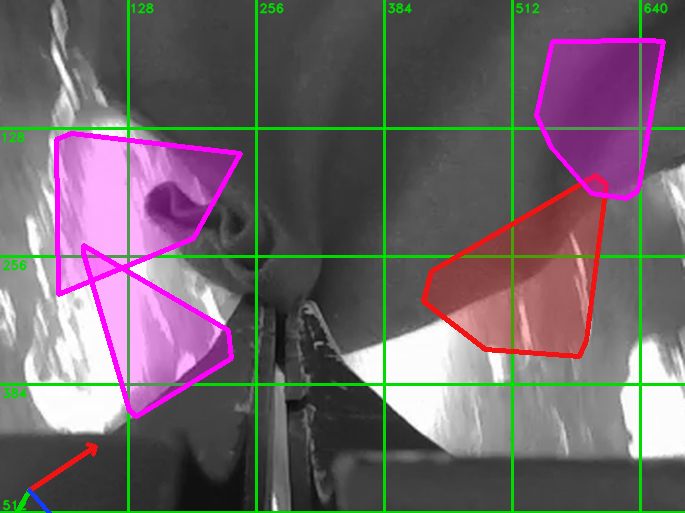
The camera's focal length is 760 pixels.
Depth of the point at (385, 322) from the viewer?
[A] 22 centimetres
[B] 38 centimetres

[A]

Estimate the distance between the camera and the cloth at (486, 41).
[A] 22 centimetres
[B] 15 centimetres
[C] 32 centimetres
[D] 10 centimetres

[A]

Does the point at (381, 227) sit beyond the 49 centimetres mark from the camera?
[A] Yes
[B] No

[B]

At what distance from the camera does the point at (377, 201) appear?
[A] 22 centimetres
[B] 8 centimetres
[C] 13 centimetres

[A]

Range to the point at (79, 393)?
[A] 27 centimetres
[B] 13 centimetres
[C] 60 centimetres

[A]

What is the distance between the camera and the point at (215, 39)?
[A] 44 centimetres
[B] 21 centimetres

[B]

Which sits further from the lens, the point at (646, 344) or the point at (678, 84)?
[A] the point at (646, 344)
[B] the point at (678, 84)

[A]

